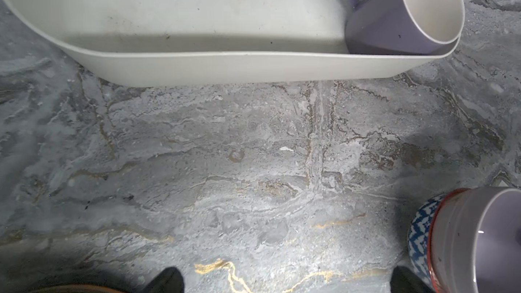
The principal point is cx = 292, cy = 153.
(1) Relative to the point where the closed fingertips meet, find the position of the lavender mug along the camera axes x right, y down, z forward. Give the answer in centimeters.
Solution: (10.5, -15.2, 11.8)
